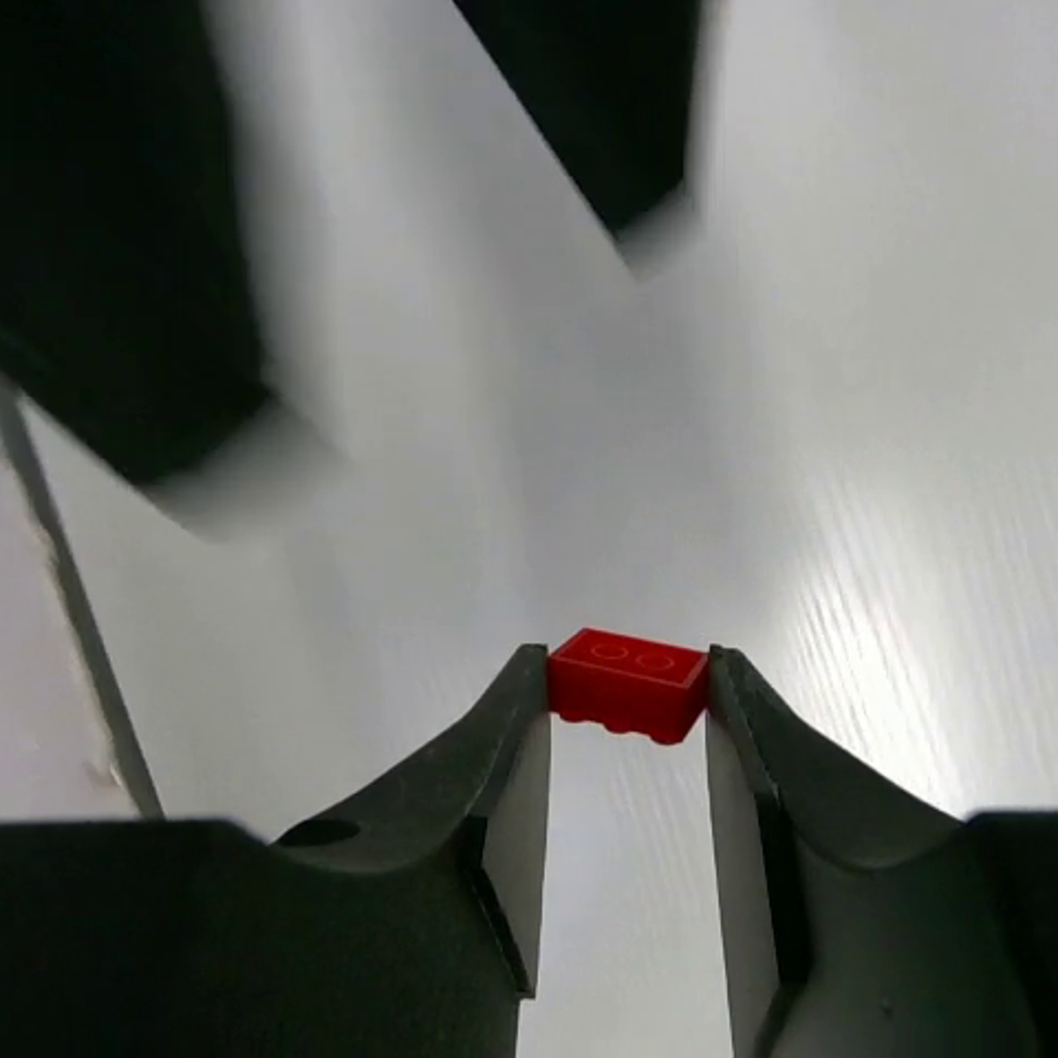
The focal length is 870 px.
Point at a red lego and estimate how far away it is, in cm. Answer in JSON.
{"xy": [629, 679], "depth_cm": 13.2}
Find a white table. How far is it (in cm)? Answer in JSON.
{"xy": [984, 444], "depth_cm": 28.4}
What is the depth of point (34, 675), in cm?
32.5
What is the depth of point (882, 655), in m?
0.294
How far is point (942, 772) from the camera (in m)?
0.295
